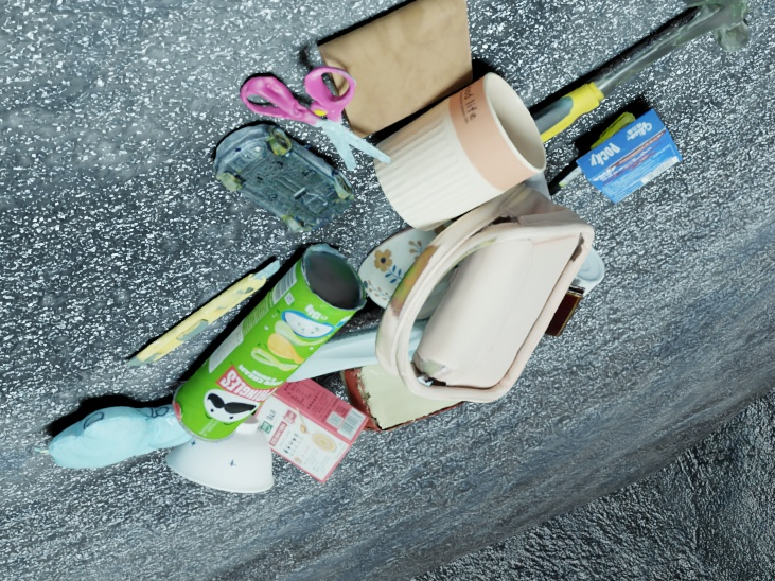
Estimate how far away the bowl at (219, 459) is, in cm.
105.5
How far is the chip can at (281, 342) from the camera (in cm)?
89.7
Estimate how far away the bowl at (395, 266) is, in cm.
94.5
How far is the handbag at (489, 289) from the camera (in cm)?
81.4
